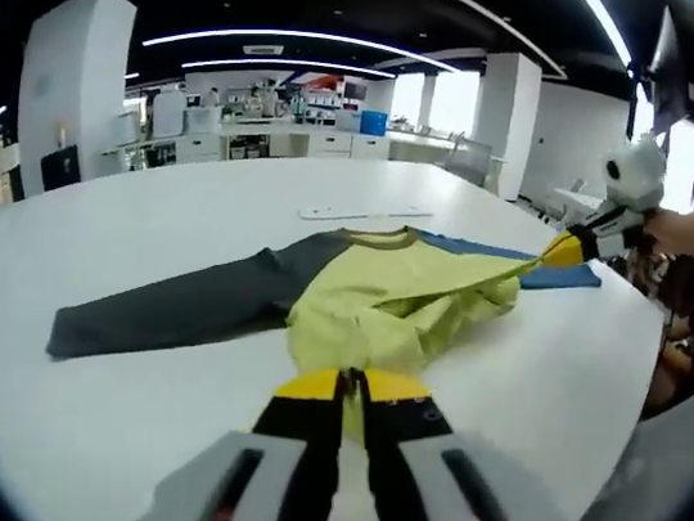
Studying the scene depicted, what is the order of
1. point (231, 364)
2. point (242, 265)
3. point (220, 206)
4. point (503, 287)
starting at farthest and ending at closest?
point (220, 206) > point (242, 265) > point (503, 287) > point (231, 364)

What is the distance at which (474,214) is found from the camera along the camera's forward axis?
25.49 inches

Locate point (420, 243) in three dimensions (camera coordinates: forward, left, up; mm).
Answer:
(451, -126, 28)

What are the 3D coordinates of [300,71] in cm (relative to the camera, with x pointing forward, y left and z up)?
(558.5, 120.3, 477.6)

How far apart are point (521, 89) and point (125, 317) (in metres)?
4.97

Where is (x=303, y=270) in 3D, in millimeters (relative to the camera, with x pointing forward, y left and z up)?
(348, 56, -13)

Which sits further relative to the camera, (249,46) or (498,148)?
(249,46)

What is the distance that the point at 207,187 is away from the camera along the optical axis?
0.62 metres

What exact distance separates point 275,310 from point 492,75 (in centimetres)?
506.1

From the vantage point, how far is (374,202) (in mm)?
618

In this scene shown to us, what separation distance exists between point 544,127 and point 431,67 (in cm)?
315.6

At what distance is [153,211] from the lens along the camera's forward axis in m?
0.47

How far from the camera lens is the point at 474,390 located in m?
0.21

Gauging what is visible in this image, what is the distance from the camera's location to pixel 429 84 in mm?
5404

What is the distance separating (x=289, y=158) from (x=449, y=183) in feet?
1.99

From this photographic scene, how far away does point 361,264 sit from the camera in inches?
14.70

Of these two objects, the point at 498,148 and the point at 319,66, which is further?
the point at 319,66

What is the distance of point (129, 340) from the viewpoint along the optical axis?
20.1 centimetres

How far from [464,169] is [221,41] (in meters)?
5.56

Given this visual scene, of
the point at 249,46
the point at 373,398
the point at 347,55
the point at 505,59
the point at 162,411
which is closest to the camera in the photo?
the point at 373,398

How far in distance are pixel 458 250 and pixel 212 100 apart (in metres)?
6.21

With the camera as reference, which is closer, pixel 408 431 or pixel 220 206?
pixel 408 431

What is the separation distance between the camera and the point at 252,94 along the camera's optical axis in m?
5.22
